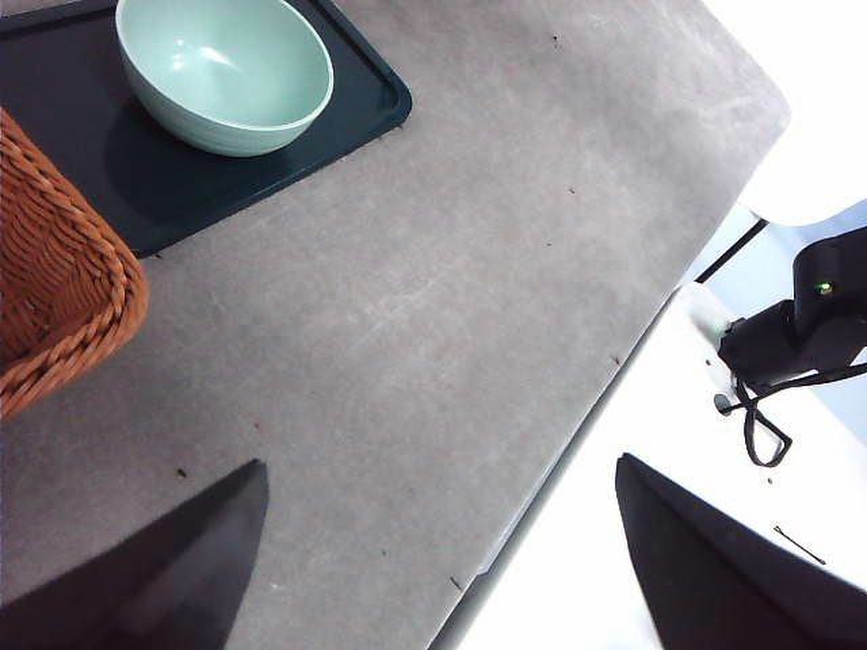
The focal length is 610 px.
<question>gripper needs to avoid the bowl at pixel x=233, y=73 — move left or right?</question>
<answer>right</answer>
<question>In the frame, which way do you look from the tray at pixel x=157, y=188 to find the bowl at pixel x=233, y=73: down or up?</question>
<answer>up</answer>
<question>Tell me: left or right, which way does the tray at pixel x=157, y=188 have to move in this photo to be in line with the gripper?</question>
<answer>right</answer>
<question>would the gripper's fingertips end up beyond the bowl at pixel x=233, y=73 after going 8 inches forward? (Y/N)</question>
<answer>N</answer>
